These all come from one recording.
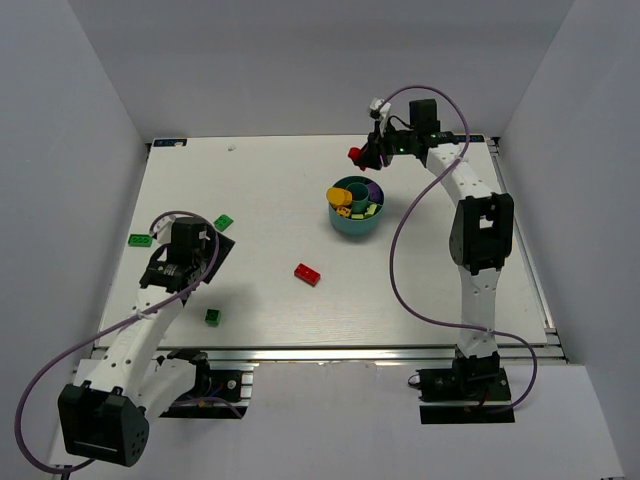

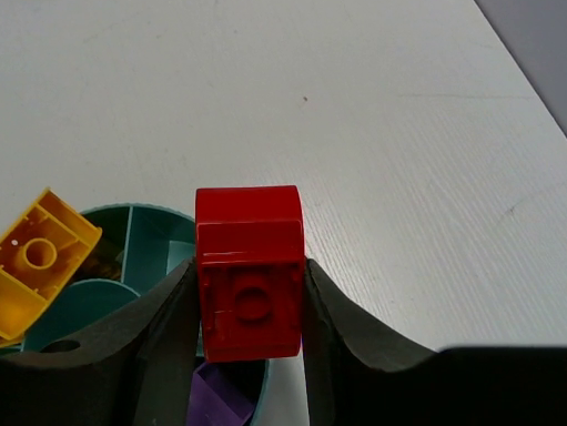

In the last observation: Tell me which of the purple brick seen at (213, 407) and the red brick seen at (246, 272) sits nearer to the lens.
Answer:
the red brick
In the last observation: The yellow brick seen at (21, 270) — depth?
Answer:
roughly 17.6 cm
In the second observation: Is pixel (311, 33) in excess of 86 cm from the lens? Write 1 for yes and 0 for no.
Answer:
0
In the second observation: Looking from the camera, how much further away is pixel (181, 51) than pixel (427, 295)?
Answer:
roughly 6.8 cm
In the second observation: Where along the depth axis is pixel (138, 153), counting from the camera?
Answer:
roughly 33.9 cm
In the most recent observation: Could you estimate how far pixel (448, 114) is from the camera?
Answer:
roughly 33.9 cm
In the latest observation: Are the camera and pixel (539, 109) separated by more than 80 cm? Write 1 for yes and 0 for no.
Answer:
0
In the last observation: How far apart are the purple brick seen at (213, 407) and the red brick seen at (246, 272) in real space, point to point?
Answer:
roughly 9.1 cm
